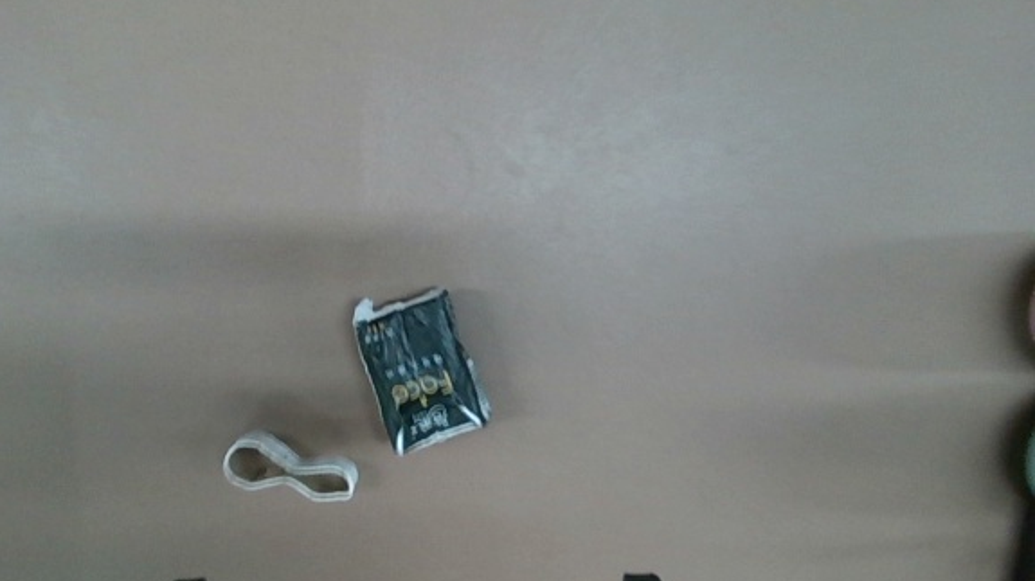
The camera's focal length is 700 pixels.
the dark snack wrapper grip opening (metres)	0.05
length (the dark snack wrapper) (metres)	0.07
the dark snack wrapper z distance from camera (metres)	0.34
